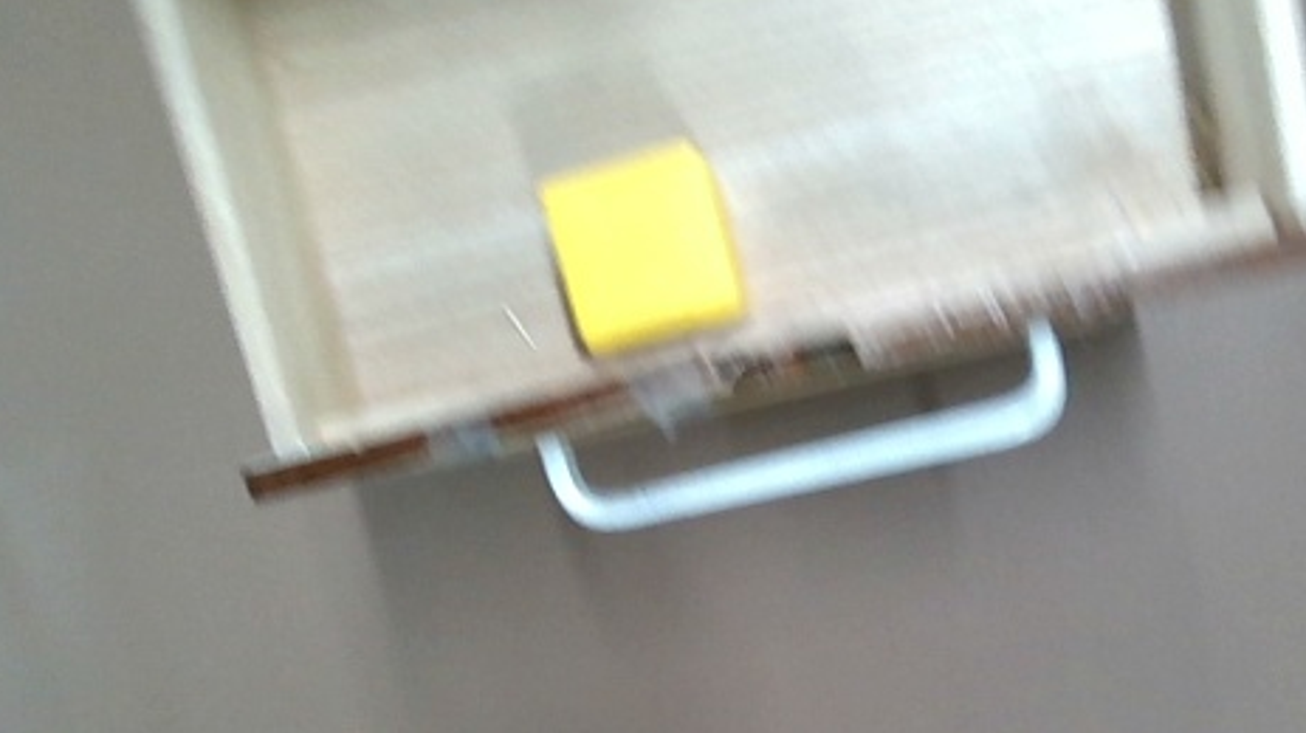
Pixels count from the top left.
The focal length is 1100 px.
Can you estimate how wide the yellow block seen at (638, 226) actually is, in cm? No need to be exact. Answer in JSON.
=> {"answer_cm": 5}
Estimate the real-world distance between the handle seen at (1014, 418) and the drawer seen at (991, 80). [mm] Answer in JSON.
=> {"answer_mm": 114}
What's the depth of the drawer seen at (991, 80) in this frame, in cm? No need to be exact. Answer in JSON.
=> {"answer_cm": 35}
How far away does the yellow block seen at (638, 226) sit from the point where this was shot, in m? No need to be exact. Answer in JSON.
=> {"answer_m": 0.32}
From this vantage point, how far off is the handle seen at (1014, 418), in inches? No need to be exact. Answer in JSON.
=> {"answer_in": 13}
